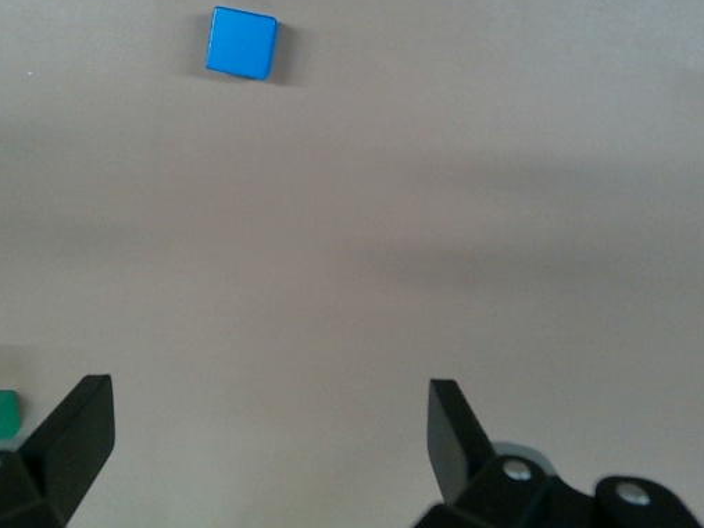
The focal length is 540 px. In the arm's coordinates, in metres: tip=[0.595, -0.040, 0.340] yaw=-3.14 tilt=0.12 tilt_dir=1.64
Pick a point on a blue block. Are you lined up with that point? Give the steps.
Blue block: at (242, 35)
Where the gripper would land: (293, 174)
Offset right in the image ~ -0.037 m
Offset up in the image ~ 0.121 m
Image right, in the arm's axes = (cos(yaw), sin(yaw)) = (cos(-3.14), sin(-3.14)) = (-1.000, -0.002)
Image up, in the arm's axes = (-sin(yaw), cos(yaw)) = (0.002, -1.000)
Move = offset right * image right + offset up * image up = -0.037 * (-1.000, -0.002) + 0.121 * (0.002, -1.000) = (0.037, -0.121) m
Goal = tip + move = (0.595, -0.040) + (0.037, -0.121) = (0.632, -0.161) m
Distance to move = sqrt(0.037**2 + (-0.121)**2) = 0.127 m
Lined up (within 0.02 m)? 0.127 >= 0.02, so no
